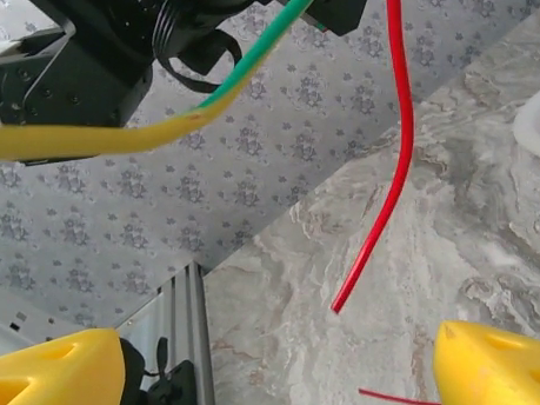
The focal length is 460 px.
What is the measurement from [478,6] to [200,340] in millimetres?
618

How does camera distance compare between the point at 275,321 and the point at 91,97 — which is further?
the point at 275,321

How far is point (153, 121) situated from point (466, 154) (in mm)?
412

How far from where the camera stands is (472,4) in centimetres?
66.2

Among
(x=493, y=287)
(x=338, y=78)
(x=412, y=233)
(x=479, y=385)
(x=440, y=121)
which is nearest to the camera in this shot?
(x=479, y=385)

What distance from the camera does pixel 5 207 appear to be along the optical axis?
656mm

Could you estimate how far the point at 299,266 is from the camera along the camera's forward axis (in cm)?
56.0

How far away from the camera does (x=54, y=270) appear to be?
715 millimetres

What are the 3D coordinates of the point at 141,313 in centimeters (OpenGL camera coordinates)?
(-20.3, -17.6, -74.1)

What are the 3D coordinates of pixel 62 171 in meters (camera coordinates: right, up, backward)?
(-0.295, 0.045, -0.651)

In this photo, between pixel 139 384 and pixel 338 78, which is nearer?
pixel 139 384

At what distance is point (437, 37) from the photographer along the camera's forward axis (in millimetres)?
674

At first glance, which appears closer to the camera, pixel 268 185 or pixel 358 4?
pixel 358 4

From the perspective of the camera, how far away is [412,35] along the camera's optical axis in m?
0.67

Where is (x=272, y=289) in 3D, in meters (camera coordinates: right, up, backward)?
(0.003, -0.104, -0.564)

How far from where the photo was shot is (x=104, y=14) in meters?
0.21

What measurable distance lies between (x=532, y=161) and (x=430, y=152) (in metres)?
0.13

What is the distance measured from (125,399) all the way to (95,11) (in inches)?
13.55

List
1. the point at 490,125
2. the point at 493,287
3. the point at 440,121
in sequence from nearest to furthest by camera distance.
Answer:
the point at 493,287
the point at 490,125
the point at 440,121

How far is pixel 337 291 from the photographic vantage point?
1.602 ft

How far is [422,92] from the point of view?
0.71 meters

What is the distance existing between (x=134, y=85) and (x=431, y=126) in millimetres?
456

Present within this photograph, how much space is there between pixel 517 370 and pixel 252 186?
0.65m
